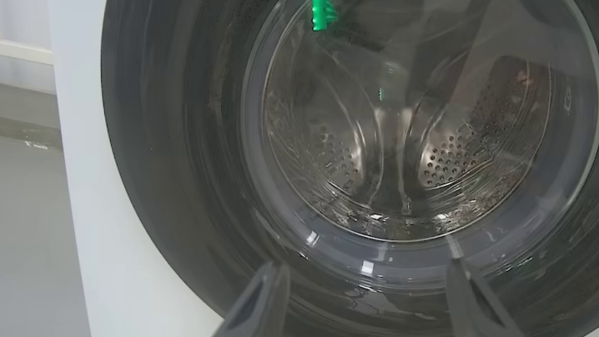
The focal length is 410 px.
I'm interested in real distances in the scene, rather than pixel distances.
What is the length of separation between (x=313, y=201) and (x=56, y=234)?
673mm

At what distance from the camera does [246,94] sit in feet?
1.194

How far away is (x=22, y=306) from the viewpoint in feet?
2.239

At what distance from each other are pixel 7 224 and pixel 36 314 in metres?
0.262

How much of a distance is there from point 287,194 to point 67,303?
1.698 ft

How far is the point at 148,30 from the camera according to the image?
12.52 inches

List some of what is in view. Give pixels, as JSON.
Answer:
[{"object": "washing machine", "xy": [82, 190]}]

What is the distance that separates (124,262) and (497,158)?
1.271ft

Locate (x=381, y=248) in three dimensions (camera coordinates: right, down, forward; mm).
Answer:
(86, 83, 410)

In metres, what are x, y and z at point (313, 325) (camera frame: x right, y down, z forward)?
(0.014, 0.165, 0.409)

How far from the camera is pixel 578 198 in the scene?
0.335 meters

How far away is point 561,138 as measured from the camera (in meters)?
0.335

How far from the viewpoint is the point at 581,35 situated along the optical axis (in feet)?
0.976

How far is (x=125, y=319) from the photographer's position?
0.465 m

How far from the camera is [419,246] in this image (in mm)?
406
